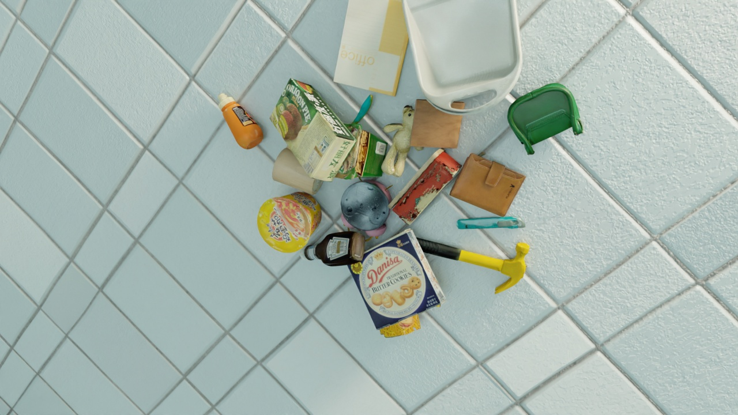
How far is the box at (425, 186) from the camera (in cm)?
116.2
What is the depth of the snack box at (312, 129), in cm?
115.6
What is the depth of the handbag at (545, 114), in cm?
105.6
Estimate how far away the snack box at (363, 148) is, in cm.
116.0
